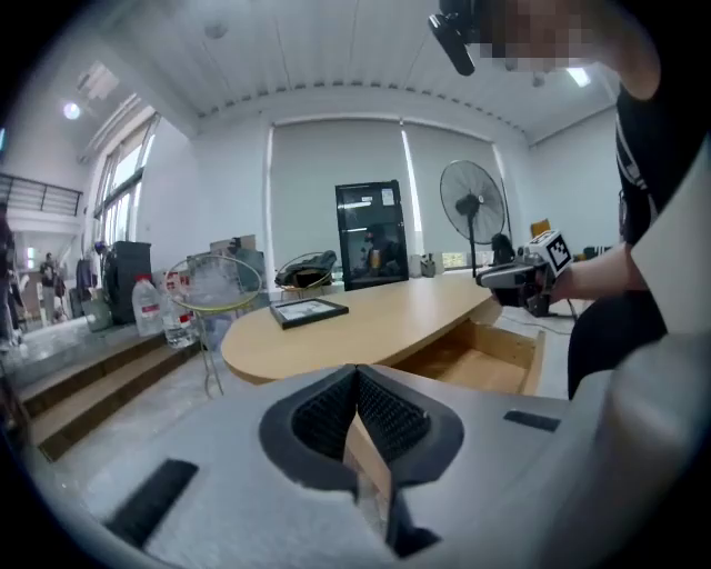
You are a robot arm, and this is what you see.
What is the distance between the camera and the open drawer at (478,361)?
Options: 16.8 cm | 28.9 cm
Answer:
28.9 cm
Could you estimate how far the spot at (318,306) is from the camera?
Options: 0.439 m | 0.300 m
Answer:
0.439 m
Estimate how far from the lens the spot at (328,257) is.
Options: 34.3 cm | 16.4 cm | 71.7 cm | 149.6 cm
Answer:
149.6 cm
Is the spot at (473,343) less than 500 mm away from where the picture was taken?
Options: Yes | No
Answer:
Yes
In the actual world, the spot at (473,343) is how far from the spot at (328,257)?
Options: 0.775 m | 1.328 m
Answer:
1.328 m
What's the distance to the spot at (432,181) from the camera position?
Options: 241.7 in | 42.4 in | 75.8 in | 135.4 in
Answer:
75.8 in
